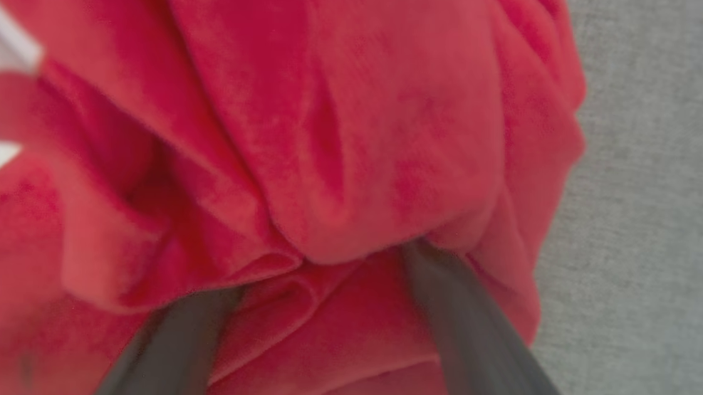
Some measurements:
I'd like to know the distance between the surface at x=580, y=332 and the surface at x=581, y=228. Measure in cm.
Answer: Approximately 3.0 centimeters.
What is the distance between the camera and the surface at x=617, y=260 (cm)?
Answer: The surface at x=617, y=260 sits about 9.2 centimeters away.
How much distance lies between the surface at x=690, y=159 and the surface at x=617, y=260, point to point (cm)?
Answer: About 3.1 centimeters, straight-line.
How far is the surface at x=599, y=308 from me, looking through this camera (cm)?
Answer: About 9.6 centimeters from the camera.
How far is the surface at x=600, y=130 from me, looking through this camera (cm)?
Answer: The depth is 8.5 centimeters.
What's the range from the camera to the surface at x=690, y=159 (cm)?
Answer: About 8.5 centimeters.
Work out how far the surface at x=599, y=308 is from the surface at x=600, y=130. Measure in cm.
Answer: I'd say 4.9 centimeters.
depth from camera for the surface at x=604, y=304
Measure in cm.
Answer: Estimated at 9.6 centimeters.
